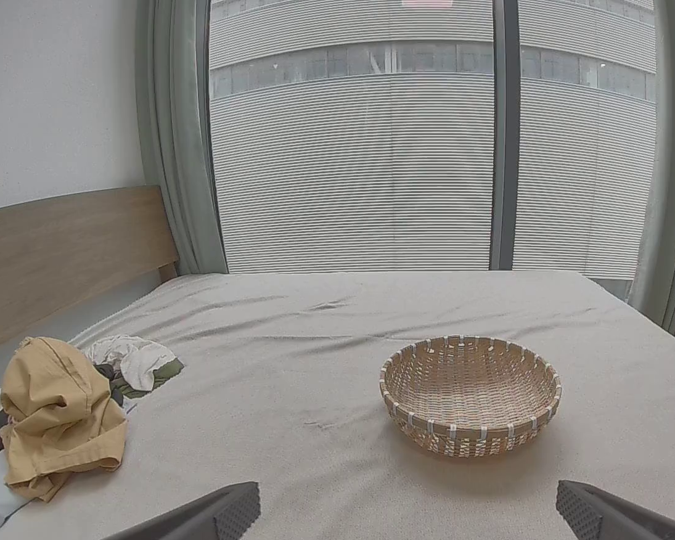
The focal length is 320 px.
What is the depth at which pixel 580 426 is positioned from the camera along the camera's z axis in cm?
35.5

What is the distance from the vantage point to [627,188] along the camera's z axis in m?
1.07

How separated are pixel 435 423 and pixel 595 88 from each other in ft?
5.11

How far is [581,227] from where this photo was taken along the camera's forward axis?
1.18m

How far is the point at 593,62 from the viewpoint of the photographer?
39.80 inches

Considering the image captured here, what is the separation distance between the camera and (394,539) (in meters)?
0.26

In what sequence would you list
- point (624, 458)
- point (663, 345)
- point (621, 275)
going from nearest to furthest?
point (624, 458) → point (663, 345) → point (621, 275)

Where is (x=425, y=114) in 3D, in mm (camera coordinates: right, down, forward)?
(369, -710, 1366)

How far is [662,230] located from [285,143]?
177.5cm

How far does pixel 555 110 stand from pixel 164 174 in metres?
1.79

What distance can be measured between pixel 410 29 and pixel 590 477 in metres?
1.70

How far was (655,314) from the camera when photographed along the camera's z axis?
3.359ft

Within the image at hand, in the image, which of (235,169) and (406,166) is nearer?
(406,166)

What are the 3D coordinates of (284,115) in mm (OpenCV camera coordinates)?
(-268, -736, 1511)

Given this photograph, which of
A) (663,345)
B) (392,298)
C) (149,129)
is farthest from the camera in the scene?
(149,129)

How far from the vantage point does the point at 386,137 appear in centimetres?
142.6

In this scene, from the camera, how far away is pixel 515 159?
119.3 cm

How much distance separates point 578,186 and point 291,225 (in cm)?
134.3

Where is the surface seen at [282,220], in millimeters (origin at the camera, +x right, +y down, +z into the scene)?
(-274, -243, 1615)

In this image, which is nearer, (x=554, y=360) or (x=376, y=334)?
(x=554, y=360)

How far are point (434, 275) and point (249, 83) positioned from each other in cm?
128.8

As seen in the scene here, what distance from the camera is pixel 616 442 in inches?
11.92

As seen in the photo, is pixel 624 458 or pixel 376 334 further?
pixel 376 334
